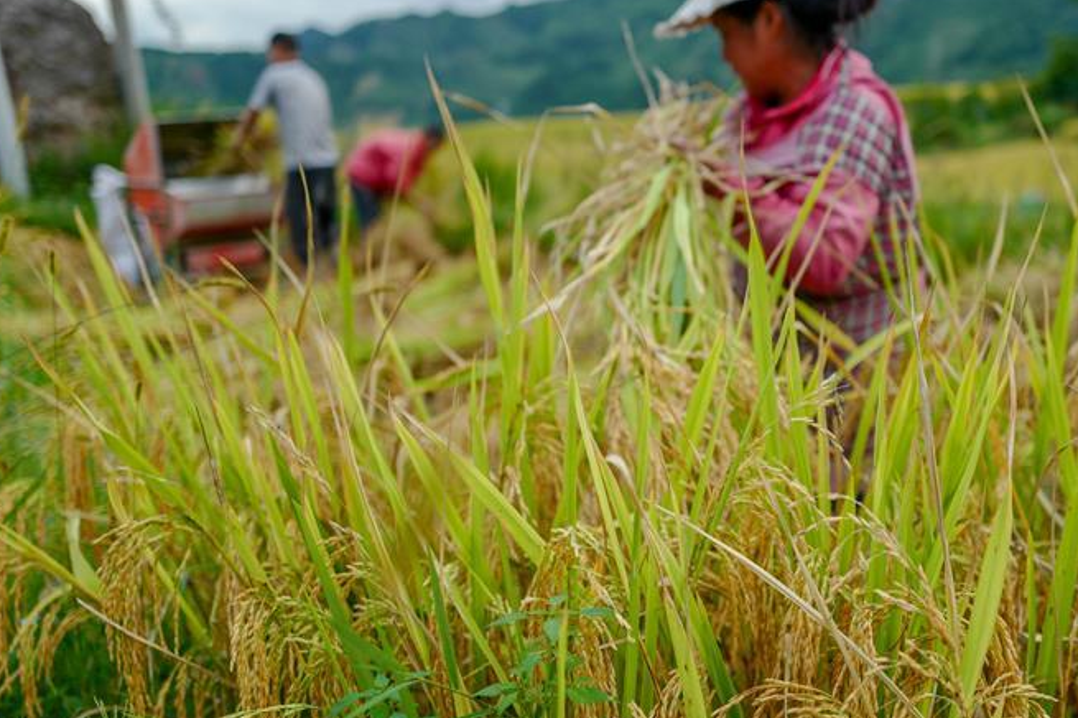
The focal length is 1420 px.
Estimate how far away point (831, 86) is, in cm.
312.8
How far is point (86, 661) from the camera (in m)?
2.550
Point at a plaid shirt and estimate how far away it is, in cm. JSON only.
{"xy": [848, 198], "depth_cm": 301.5}
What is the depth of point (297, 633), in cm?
210.6
